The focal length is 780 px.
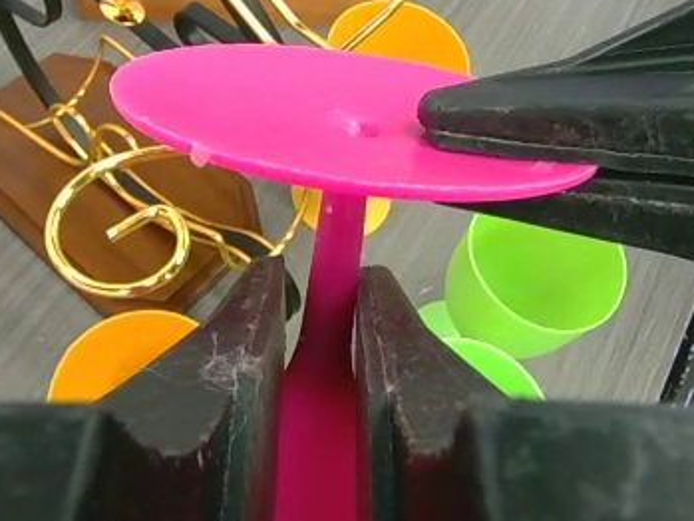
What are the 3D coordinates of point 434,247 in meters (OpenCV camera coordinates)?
(0.063, -0.010, 0.574)

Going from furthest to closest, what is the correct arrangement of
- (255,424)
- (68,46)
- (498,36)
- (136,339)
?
(498,36)
(68,46)
(136,339)
(255,424)

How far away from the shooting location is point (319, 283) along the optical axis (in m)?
0.126

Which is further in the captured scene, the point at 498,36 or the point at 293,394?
the point at 498,36

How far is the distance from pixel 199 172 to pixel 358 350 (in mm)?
459

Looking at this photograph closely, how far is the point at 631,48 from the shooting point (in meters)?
0.125

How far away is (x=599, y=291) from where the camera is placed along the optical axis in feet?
1.364

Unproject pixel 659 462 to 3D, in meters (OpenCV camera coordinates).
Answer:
(0.013, 0.009, 0.034)

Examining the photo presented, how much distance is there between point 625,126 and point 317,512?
7.0 centimetres

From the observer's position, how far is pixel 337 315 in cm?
12.5

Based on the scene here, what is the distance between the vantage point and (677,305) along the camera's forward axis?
1.939ft

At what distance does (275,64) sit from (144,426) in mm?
75

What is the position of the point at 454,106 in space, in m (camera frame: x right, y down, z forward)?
(0.016, -0.023, 0.113)

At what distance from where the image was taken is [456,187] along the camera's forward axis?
101 mm

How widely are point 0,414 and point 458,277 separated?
38.1 centimetres

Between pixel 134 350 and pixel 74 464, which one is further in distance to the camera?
pixel 134 350

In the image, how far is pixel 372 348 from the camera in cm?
10.1

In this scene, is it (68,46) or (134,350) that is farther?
(68,46)

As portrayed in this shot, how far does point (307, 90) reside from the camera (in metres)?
0.123

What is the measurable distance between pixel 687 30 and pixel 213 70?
0.256 ft

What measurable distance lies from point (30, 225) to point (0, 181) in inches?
1.56

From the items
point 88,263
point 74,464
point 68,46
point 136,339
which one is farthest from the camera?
point 68,46

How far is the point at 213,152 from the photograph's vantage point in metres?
0.099
